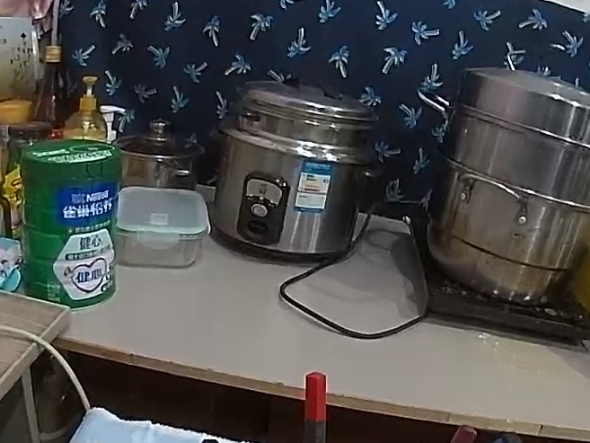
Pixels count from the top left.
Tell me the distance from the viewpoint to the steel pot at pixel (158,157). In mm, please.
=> 918 millimeters
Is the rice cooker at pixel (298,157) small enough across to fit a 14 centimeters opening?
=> no
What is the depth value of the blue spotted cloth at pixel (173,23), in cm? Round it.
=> 96 centimeters
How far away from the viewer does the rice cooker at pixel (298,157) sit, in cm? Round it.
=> 78 centimeters
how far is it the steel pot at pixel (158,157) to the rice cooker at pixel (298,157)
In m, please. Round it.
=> 0.30 meters
